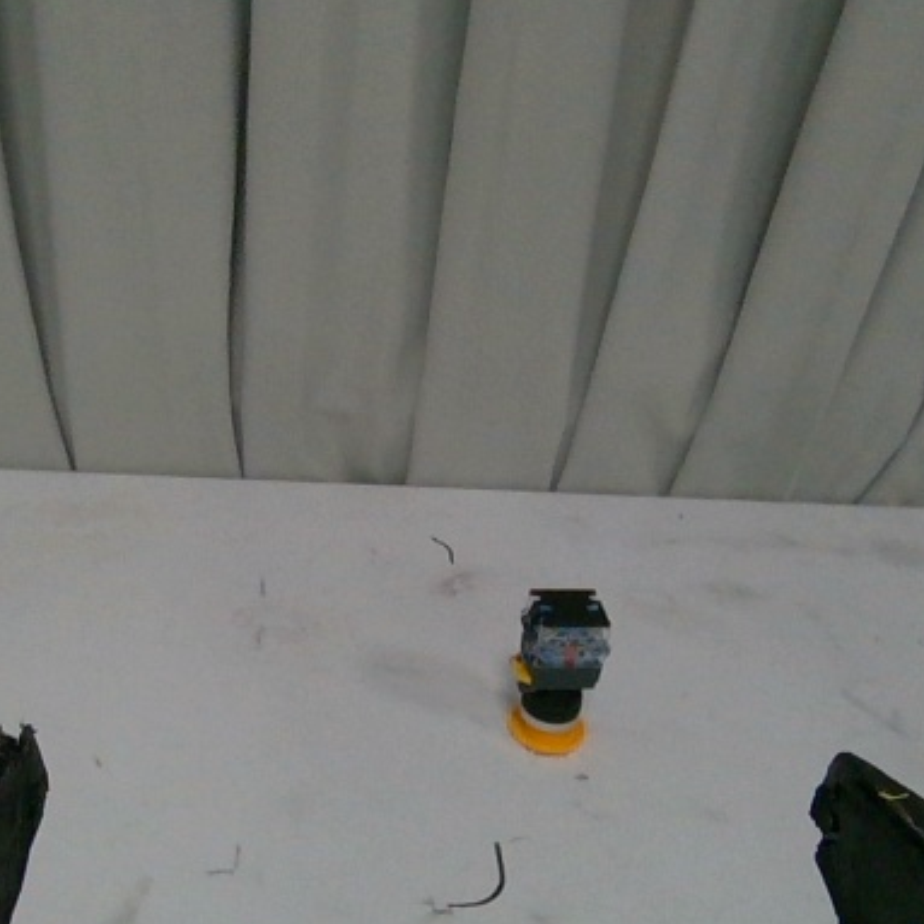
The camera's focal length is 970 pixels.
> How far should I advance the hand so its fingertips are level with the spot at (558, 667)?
Counting only the direction the gripper points, the spot at (558, 667) is ahead of the jaw tips by 28.0 cm.
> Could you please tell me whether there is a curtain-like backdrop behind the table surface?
Yes, there is.
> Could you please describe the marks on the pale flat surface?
Faint grey smudges and scuffs.
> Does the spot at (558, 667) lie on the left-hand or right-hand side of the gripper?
Measured against the claw, the spot at (558, 667) lies right.
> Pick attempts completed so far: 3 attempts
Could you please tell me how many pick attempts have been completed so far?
3 attempts
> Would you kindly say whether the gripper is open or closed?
The gripper is open.
